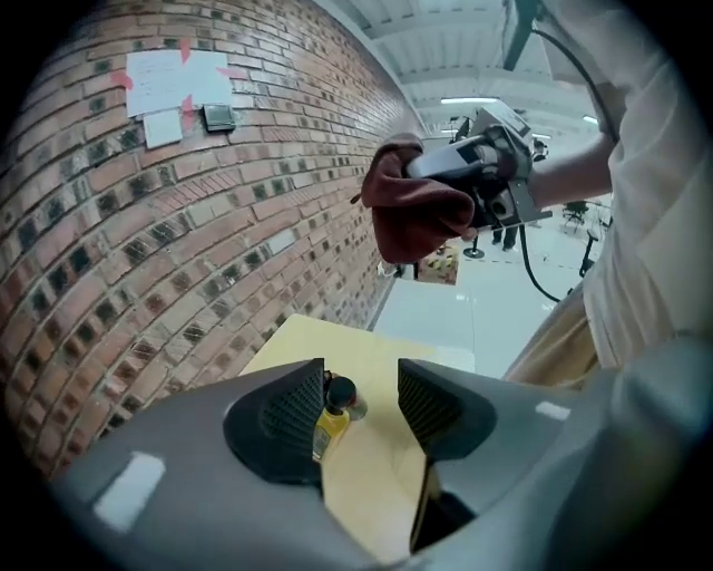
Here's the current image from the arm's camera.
Operator: Estimate depth: the spot at pixel (333, 329). No need to be exact.
Robot: 0.5 m
Operator: Depth estimate for the spot at pixel (396, 258), please. No need to be exact.
Robot: 0.2 m
Operator: How far into the scene is the spot at pixel (495, 309), counting from the camera? No need to be exact.
Robot: 1.2 m
Operator: Estimate how far the spot at pixel (333, 329) lies from the spot at pixel (382, 327) in the physical scene. No need to be exact.
Robot: 1.0 m
Operator: Which one is deeper in the image, the spot at pixel (382, 327) or the spot at pixel (365, 278)?
Robot: the spot at pixel (382, 327)
